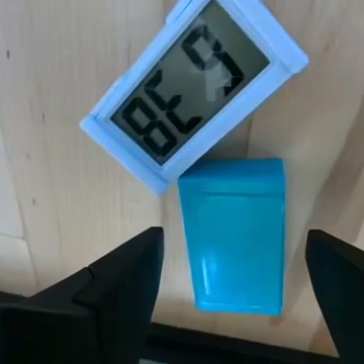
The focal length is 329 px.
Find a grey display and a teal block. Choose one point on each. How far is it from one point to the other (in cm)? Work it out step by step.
Grey display: pixel (192, 88), depth ≈ 9.1 cm
Teal block: pixel (237, 235), depth ≈ 10.6 cm
Offset in the image plane ≈ 4.5 cm
Depth offset = 10.6 − 9.1 = 1.5 cm
Straight-line distance = √(offset in the image plane² + depth offset²) = √(4.5² + 1.5²) = 4.7 cm
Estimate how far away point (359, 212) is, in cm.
11.7
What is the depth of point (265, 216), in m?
0.101
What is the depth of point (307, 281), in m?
0.136
